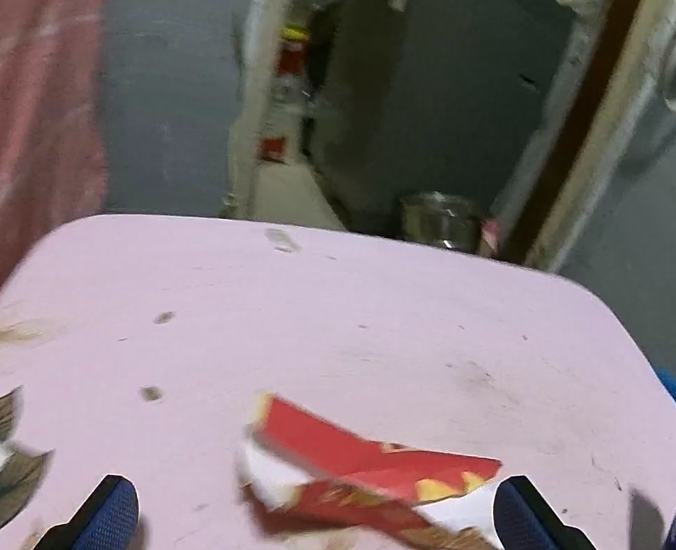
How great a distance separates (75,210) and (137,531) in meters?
0.397

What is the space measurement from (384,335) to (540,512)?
0.146 metres

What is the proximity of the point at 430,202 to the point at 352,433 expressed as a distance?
97.4 centimetres

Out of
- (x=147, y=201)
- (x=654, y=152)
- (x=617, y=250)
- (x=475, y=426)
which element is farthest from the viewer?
(x=617, y=250)

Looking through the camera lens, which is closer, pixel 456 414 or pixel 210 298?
pixel 456 414

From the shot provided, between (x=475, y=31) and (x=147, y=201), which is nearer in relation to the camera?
(x=147, y=201)

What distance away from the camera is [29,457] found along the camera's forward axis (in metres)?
0.117

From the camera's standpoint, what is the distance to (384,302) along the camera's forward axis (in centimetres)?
24.6

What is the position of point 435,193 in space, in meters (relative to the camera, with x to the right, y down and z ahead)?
(0.274, -0.239, 1.202)

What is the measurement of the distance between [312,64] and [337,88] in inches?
10.08

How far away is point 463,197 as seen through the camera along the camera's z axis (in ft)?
4.034

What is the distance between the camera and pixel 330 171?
1376 millimetres

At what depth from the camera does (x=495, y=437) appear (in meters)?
0.184

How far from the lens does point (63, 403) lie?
0.461 feet

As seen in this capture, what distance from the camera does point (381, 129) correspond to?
1.055m

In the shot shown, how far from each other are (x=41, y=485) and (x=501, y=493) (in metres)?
0.149

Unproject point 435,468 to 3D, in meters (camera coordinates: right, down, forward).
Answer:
(0.037, 0.069, 0.144)

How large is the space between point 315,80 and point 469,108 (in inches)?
25.48

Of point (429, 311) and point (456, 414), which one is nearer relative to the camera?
point (456, 414)

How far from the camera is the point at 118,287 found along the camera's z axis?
0.663 ft

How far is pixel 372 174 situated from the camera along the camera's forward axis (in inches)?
44.61

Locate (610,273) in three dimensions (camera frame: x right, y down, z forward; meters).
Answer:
(0.642, -0.033, 0.880)

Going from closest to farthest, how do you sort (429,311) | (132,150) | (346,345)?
(346,345)
(429,311)
(132,150)
